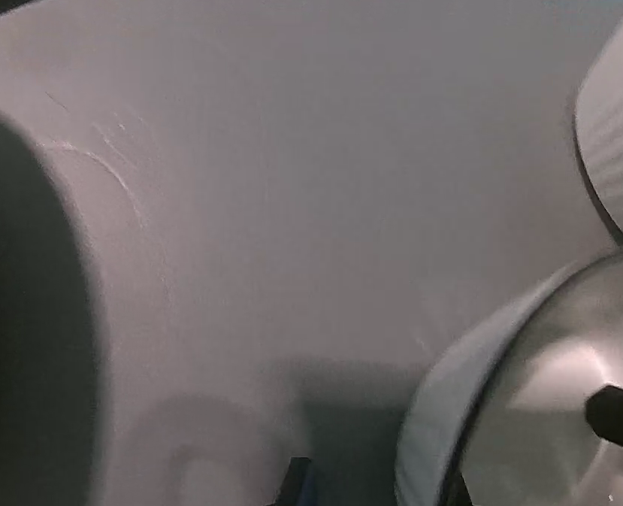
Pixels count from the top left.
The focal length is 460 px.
Q: the depth at the spot at x=569, y=91?
A: About 0.161 m
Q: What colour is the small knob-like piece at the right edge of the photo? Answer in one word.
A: Black
Q: Distance of the spot at x=222, y=81 from the lens?
A: About 0.139 m
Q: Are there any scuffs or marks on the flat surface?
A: Yes, there are light curved marks on it towards the upper left.
Q: Tell me if the spot at x=357, y=11 is nearer to the camera than 0.3 m. True or false?
A: True
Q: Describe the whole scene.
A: A plain greyish surface with some faint marks fills most of the view. At the lower right is a round, shiny object with a pale side and a dark knob-like piece, and part of another pale, curved object shows above it. A large dark, rounded shape lies along the left edge, and a small dark piece pokes in at the bottom.
Q: Could you estimate how far the grey table @ x=258, y=144 is from the camera?
A: About 0.137 m
